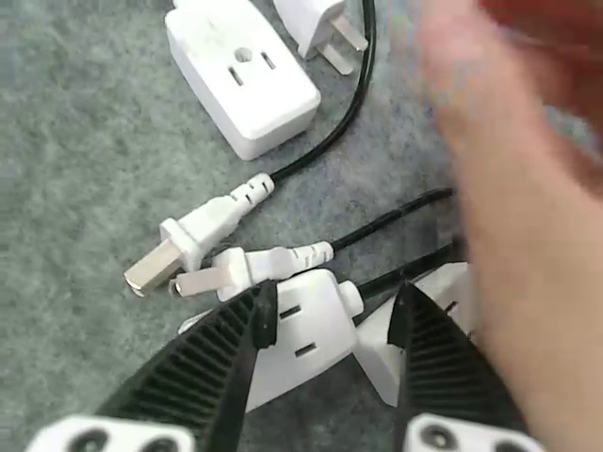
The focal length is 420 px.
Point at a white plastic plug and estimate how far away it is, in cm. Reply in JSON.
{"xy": [241, 71], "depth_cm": 13.2}
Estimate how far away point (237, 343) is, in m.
0.102
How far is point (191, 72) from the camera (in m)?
0.135
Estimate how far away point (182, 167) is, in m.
0.141
